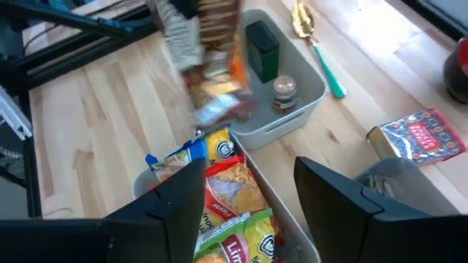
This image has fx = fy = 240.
[request] Is the red packet seen at 420,135 found on the right side of the jaws from the camera's view?
[reply] yes
[request] what's the side-to-side gap from the fingers to the jar seen at 282,92
[reply] right by 5.8 centimeters
[request] Question for the scene: gripper goes 28 centimeters ahead in its facing direction — is the red packet seen at 420,135 still beyond it?
[reply] no
[request] Tool tip moves 30 centimeters along its heading. Still short of the jar seen at 282,92 afterwards?
[reply] no
